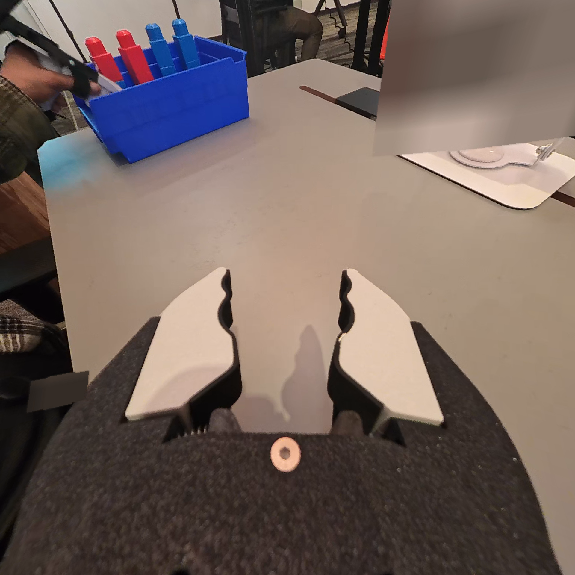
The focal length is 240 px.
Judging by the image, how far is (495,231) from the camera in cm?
29.3

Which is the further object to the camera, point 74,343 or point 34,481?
point 74,343

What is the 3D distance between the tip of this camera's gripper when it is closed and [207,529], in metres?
0.116

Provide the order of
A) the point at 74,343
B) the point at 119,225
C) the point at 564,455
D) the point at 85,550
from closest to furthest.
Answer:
the point at 85,550 → the point at 564,455 → the point at 74,343 → the point at 119,225

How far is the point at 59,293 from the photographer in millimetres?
449

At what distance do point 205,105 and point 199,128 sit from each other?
0.040 metres

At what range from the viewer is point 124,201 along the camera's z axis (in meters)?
0.380

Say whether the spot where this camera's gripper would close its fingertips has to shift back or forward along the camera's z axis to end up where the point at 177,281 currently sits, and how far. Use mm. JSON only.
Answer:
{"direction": "forward", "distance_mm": 140}

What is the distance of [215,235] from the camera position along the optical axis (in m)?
0.323

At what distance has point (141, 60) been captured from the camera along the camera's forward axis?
469mm

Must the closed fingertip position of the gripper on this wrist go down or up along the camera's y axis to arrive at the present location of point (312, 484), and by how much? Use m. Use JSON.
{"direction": "down", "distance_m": 0.046}

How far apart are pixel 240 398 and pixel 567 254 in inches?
14.92

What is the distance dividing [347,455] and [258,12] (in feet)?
8.732

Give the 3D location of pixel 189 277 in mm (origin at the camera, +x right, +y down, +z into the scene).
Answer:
(-117, -12, 287)

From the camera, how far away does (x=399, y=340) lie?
82 millimetres

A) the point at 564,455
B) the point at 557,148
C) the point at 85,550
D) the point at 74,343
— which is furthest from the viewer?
the point at 557,148

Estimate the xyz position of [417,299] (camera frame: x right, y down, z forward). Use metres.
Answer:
(0.134, 0.013, 0.249)

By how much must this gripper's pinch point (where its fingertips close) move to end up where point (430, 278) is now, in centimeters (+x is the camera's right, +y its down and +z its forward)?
(15.6, 0.0, 11.8)

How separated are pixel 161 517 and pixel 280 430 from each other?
6.67 inches

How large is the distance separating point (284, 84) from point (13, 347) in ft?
2.432

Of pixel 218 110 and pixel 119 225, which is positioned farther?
pixel 218 110

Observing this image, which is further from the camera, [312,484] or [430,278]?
[430,278]

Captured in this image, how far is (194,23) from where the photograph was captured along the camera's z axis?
371.8cm

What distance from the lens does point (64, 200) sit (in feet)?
1.288

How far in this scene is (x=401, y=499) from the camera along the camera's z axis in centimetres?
4.3

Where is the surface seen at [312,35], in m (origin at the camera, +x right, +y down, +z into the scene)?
(0.204, -2.081, 1.995)

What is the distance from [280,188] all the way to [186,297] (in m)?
0.315
